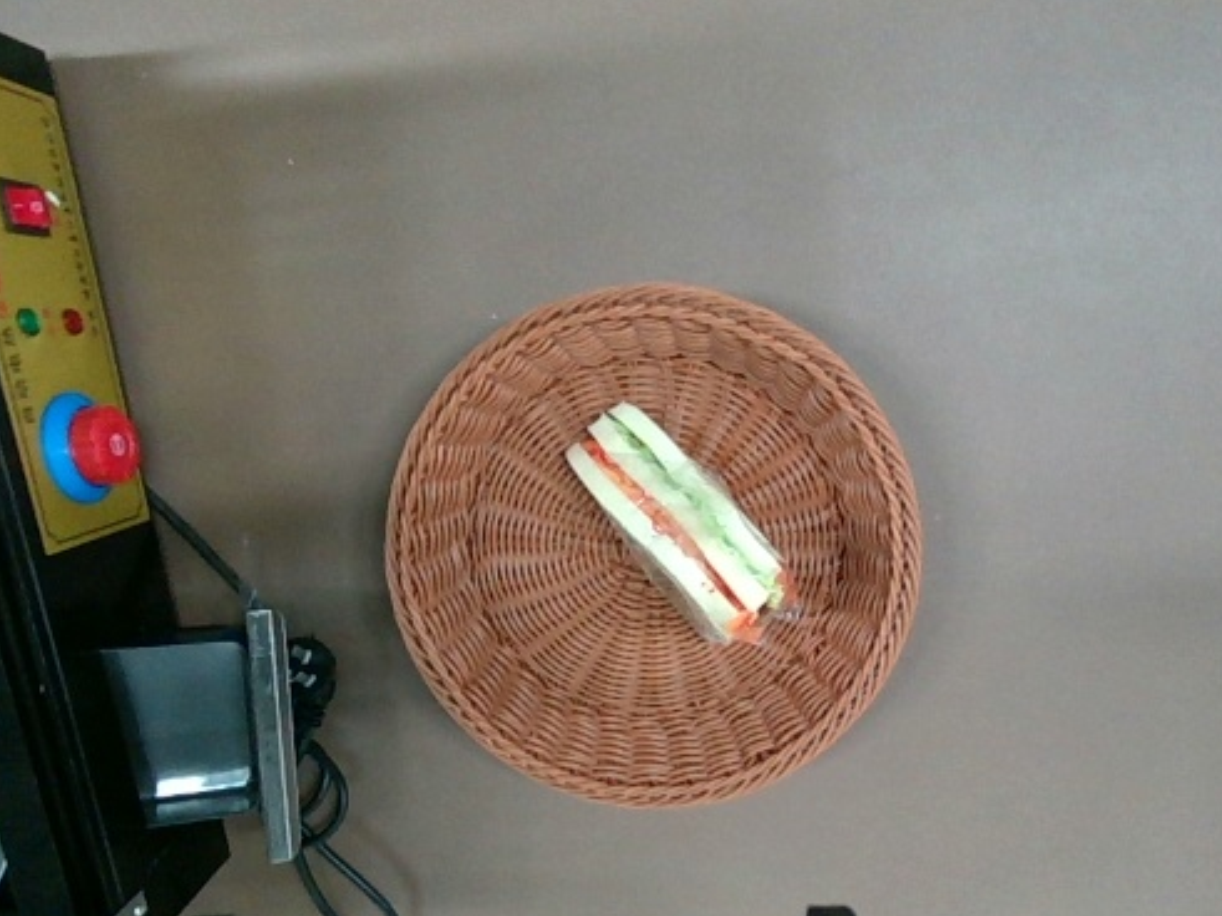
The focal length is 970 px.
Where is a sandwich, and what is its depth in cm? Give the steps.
Location: (675, 516)
Endpoints: (642, 559), (723, 489)
Size in pixels = sqrt((723 - 642)^2 + (559 - 489)^2) = 107 px
True size ≈ 5.4 cm
Depth = focal length * true size / size in pixels = 970 * 5.4 / 107 = 49.0 cm
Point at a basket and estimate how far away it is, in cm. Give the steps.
Location: (543, 640)
Endpoints: (387, 545), (919, 545)
Size in pixels = 919 - 387 = 532 px
True size ≈ 29.1 cm
Depth = focal length * true size / size in pixels = 970 * 29.1 / 532 = 53.1 cm
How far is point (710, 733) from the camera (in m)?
0.583
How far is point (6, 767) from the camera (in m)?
0.475
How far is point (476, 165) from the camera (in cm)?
53.3
